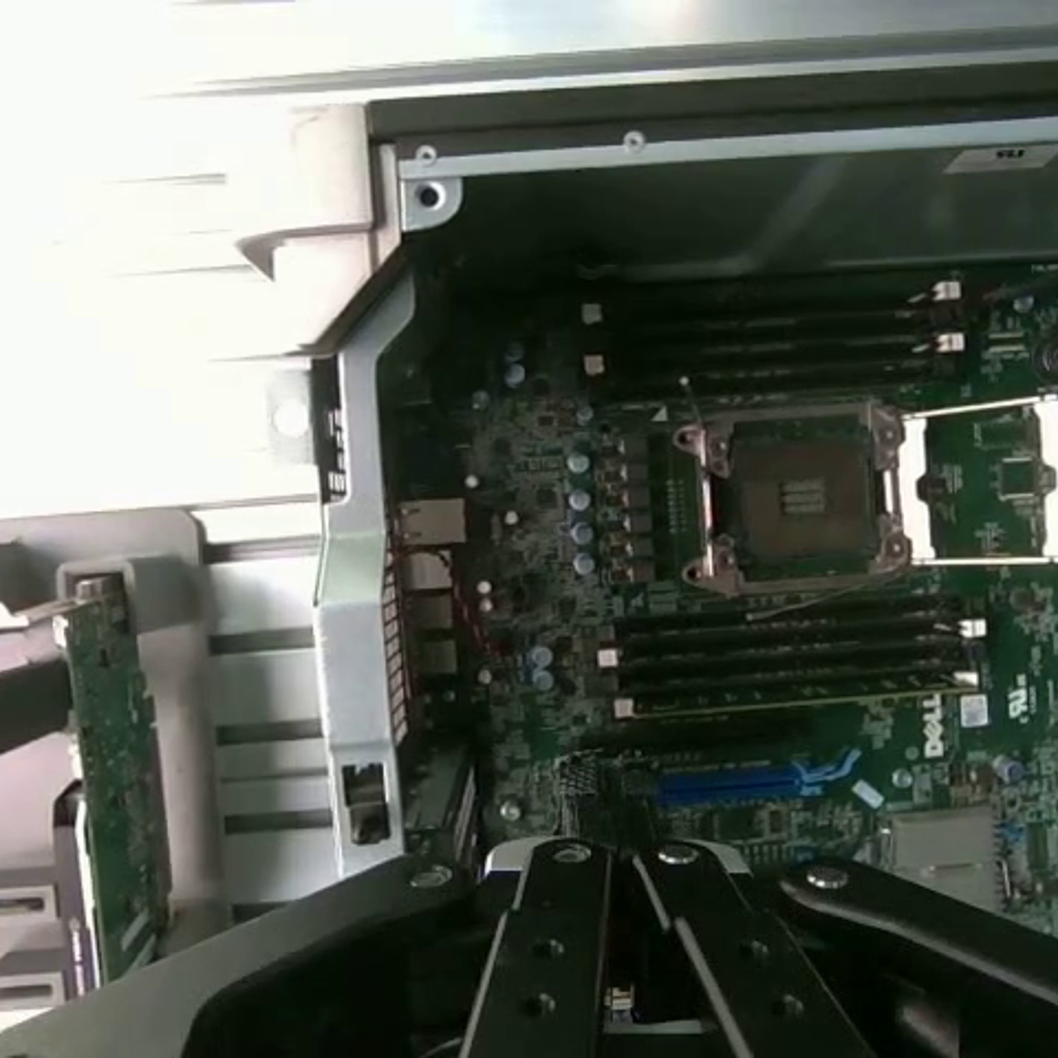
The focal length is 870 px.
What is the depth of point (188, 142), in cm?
36.8
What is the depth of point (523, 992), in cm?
7.9
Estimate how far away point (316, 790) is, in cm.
37.6
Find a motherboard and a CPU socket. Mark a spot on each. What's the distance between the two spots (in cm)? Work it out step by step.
Motherboard: pixel (768, 560), depth ≈ 35.6 cm
CPU socket: pixel (796, 483), depth ≈ 35.6 cm
Difference in the image plane ≈ 3.4 cm
Depth difference = 35.6 - 35.6 = 0.0 cm
Straight-line distance = √(difference in the image plane² + depth difference²) = √(3.4² + 0.0²) = 3.4 cm
